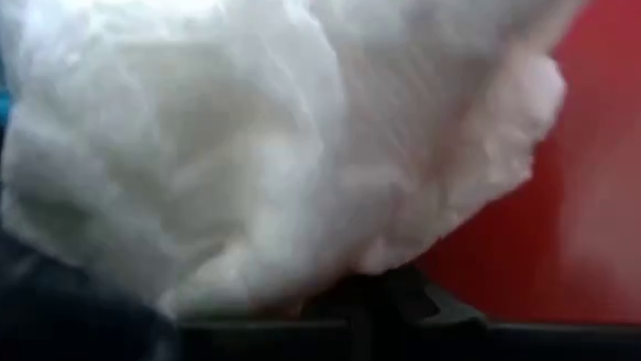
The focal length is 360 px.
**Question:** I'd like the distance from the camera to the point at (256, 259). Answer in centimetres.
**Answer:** 6.6 centimetres.

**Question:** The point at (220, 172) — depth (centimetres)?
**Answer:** 7.0 centimetres.

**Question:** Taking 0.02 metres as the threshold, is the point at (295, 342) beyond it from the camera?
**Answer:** Yes.

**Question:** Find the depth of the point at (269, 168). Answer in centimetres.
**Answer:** 6.8 centimetres.

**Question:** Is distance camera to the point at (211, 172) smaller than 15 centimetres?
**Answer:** Yes.

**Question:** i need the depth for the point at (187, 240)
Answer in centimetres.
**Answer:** 6.9 centimetres.

